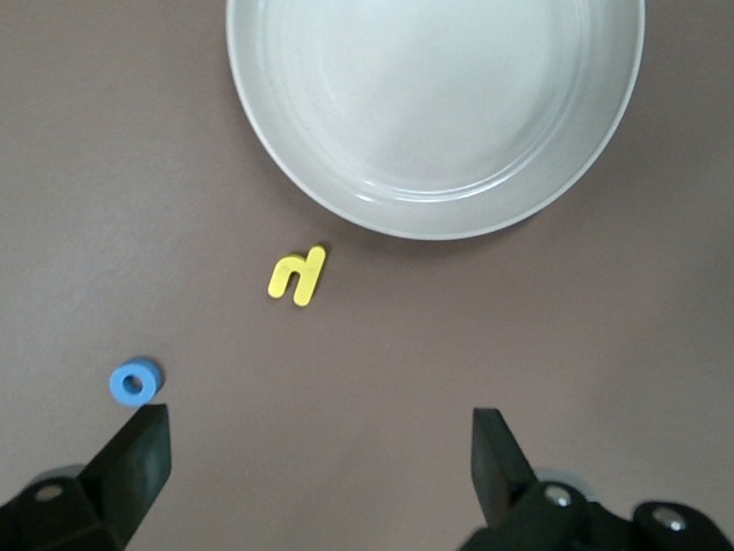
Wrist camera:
How far must I push the gripper forward so the fingertips line up with the beige plate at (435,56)? Use mm. Don't use digits.
One hundred seventeen millimetres
If you want to line up with the beige plate, is it a left or a right move?
Right
